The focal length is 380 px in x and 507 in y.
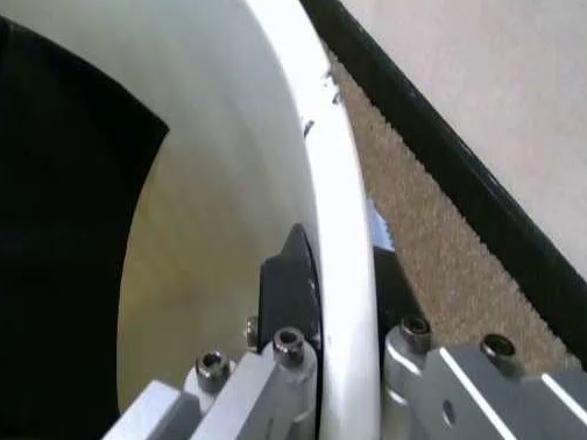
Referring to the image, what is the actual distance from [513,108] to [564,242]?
87mm

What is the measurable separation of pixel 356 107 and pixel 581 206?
0.222 m

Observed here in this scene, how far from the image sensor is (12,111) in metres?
0.184

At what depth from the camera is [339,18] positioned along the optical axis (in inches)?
16.30

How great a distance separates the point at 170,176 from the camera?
20.1 centimetres

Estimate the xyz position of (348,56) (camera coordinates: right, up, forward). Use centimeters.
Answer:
(6.0, 13.5, 42.7)

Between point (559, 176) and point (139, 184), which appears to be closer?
point (139, 184)

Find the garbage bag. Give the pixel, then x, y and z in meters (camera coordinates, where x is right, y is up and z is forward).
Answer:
[15, 193], at (-0.148, 0.011, 0.195)

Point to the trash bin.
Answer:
(341, 193)

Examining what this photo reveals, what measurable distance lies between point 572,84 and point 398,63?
15.8cm

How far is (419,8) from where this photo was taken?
0.320 meters

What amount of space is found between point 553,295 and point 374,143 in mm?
192

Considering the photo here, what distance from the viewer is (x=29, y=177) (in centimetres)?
19.7

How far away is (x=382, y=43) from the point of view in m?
0.379

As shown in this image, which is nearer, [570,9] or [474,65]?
[570,9]

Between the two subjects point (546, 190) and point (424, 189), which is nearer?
point (546, 190)

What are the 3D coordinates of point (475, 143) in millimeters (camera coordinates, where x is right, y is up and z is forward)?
(154, 48, 330)

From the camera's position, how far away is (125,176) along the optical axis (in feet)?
0.686

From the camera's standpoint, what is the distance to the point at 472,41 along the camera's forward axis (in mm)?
290
